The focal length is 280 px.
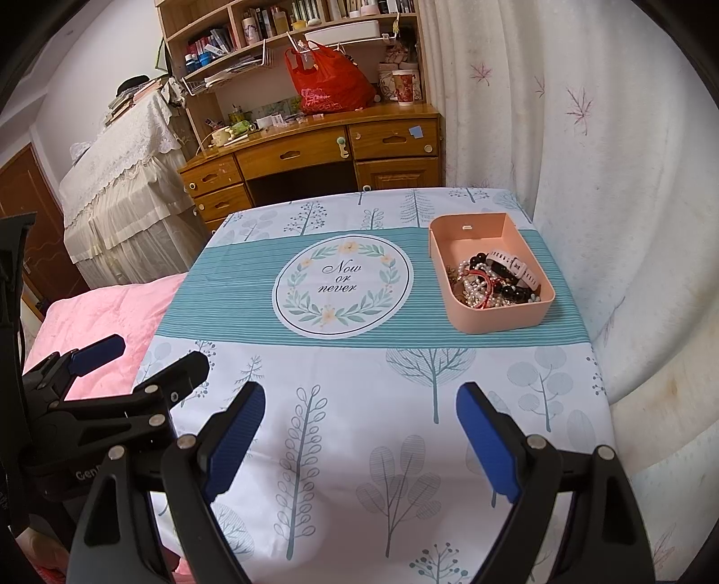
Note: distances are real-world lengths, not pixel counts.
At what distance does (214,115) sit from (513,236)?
5.441 ft

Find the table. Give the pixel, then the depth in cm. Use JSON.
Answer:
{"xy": [351, 404], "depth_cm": 27.1}

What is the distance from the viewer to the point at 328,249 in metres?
0.441

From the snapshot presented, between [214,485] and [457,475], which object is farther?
[457,475]

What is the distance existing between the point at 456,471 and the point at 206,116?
1.767m

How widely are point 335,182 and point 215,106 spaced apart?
0.951 m

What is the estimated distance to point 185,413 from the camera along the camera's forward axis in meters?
0.287

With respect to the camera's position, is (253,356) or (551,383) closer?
(551,383)

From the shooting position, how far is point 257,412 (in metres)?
0.104

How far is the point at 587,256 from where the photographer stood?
0.900 feet

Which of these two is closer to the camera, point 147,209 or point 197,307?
point 197,307

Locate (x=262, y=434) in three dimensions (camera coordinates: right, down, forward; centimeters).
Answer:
(-10.6, 13.5, 26.1)

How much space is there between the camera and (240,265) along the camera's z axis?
460 mm

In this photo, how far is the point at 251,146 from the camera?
3.049 ft

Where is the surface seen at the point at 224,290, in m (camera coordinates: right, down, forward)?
(-0.231, -0.031, 0.423)

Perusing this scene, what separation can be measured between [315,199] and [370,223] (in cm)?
18.0

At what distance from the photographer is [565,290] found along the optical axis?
0.311 m

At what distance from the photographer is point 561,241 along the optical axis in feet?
1.057

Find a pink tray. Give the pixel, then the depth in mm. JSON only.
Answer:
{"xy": [468, 227], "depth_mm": 381}
